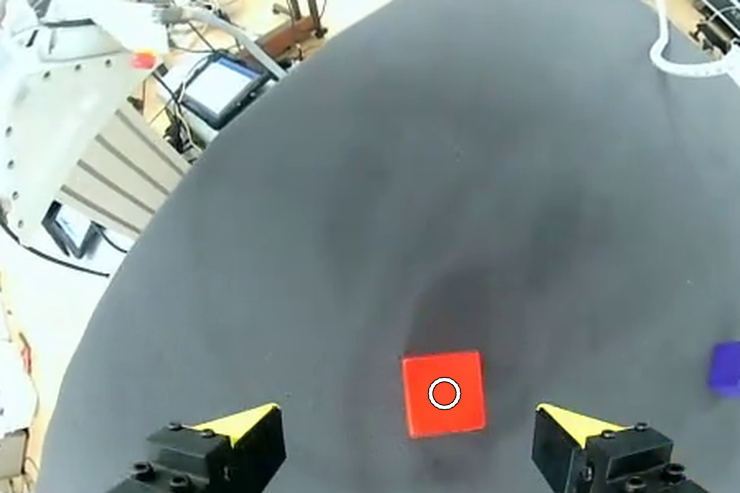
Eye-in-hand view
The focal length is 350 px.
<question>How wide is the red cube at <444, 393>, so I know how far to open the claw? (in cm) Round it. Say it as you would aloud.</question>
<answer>three centimetres</answer>
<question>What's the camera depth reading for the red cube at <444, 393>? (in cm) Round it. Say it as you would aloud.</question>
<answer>thirteen centimetres</answer>
